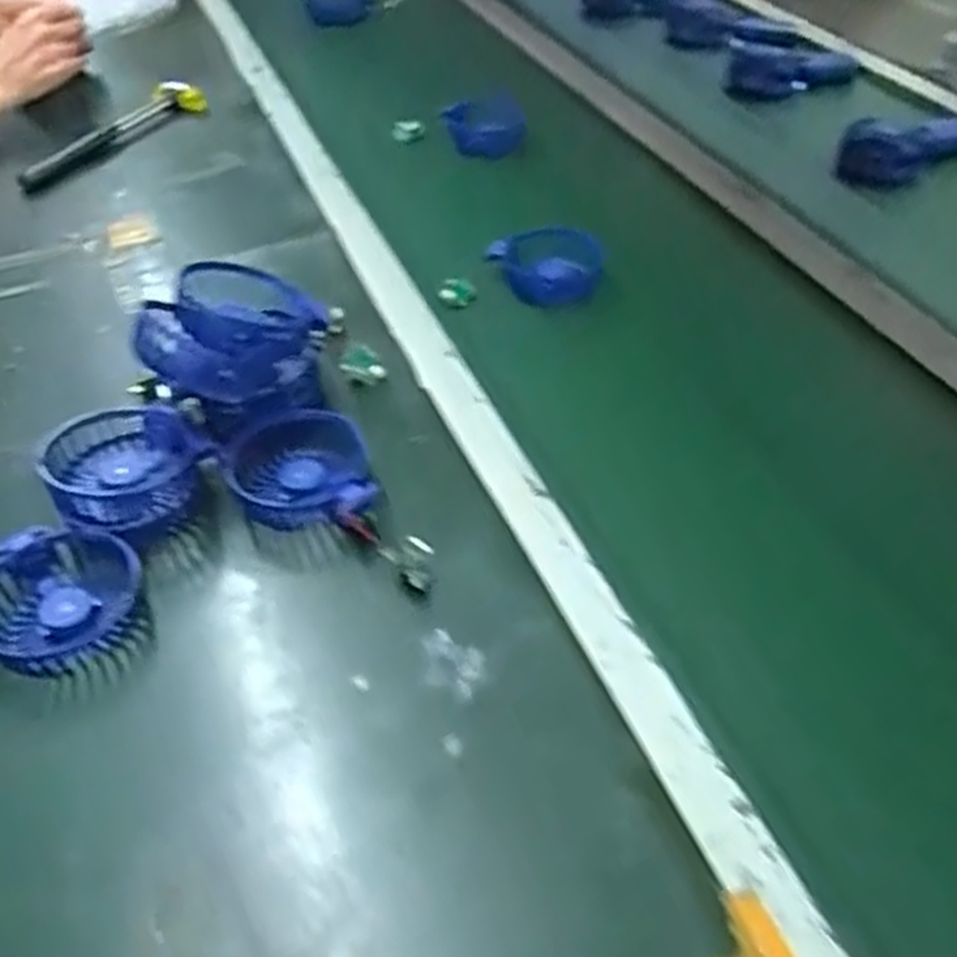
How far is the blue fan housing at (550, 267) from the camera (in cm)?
83.2
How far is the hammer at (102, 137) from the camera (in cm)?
102.1
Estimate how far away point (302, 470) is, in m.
0.593
